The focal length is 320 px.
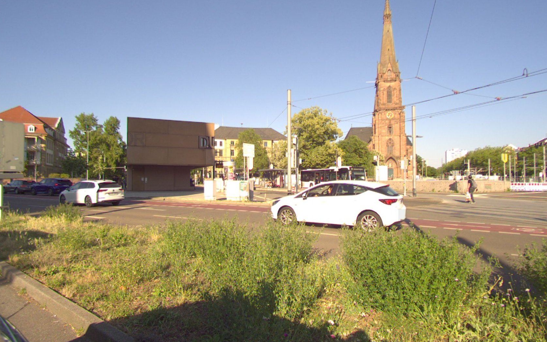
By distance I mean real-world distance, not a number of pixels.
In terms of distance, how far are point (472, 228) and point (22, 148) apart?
14810mm

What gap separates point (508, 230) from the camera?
961cm

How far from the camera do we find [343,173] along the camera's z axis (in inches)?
1554

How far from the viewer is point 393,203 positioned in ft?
28.1

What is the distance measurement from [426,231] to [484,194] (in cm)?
2974

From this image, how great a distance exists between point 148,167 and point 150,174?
0.86 m

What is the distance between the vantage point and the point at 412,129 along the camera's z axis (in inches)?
1034

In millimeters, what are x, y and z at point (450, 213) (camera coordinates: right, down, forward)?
(7721, 1825, 14382)

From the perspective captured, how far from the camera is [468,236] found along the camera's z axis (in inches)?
340

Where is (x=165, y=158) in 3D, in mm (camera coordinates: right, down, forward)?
(-11514, -1265, 34218)

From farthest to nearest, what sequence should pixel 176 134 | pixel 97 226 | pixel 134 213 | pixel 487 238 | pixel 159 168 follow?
pixel 159 168 > pixel 176 134 > pixel 134 213 > pixel 97 226 > pixel 487 238

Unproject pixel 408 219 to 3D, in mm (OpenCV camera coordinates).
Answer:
(3476, 1205, 8477)

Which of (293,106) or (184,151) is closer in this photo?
(293,106)

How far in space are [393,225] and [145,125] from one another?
100 ft

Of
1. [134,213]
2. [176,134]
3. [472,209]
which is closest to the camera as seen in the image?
[134,213]

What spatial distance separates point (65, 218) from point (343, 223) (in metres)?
8.42

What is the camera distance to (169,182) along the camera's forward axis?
124ft

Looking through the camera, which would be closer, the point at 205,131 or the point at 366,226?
the point at 366,226

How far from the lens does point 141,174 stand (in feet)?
120

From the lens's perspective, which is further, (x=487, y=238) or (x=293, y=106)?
(x=293, y=106)

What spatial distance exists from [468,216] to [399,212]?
6.74 m

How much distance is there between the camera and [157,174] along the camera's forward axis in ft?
122

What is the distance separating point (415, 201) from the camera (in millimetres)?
8497
